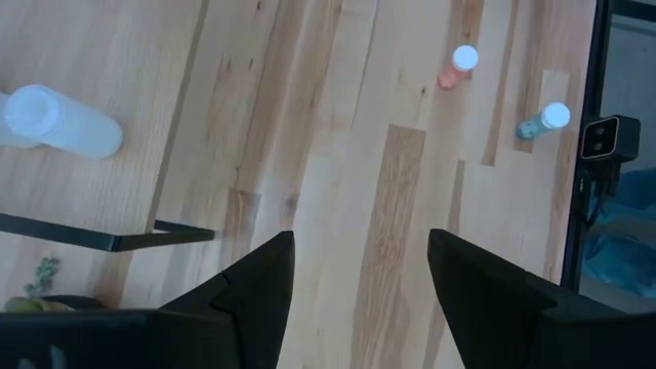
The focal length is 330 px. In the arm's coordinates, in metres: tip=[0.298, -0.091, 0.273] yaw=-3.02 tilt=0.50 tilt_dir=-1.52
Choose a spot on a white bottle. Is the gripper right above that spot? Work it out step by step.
White bottle: at (46, 117)
Where the gripper would land: (332, 239)
Error right in the image ≈ -0.171 m
Error up in the image ≈ 0.072 m
Image right, in the arm's axes = (cos(yaw), sin(yaw)) = (cos(-3.02), sin(-3.02)) = (-0.993, -0.121)
Image up, in the arm's axes = (-sin(yaw), cos(yaw)) = (0.121, -0.993)
Move = error right × image right + error up × image up = -0.171 × (-0.993, -0.121) + 0.072 × (0.121, -0.993) = (0.179, -0.051) m
Goal = tip + move = (0.298, -0.091) + (0.179, -0.051) = (0.477, -0.142) m
Distance to move = √(0.179² + (-0.051)²) = 0.186 m
Lined up (within 0.02 m)? 0.186 ≥ 0.02, so no
